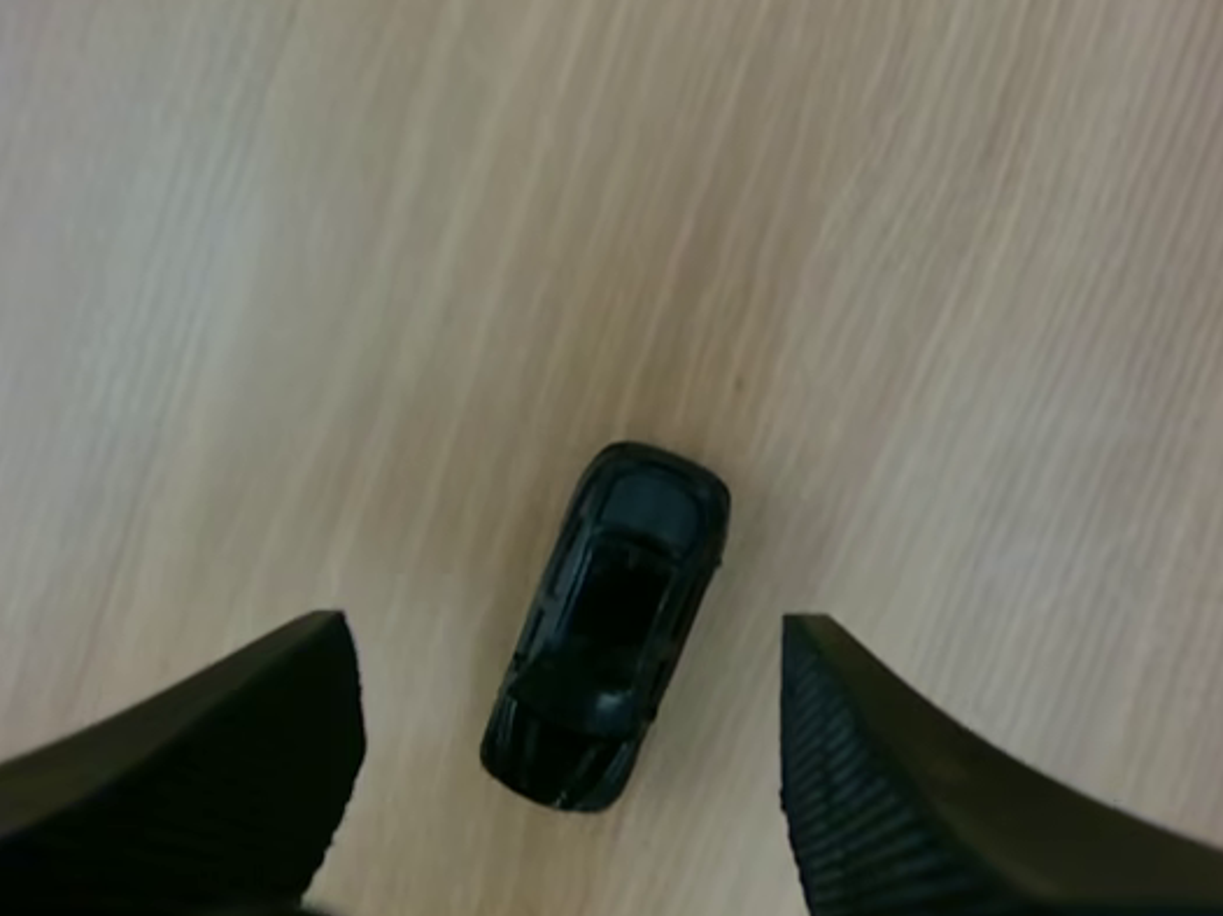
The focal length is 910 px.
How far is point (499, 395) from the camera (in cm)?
17.0
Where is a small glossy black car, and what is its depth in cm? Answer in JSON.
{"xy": [637, 553], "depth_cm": 15.2}
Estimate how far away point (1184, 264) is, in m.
0.169
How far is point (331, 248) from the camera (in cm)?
16.8
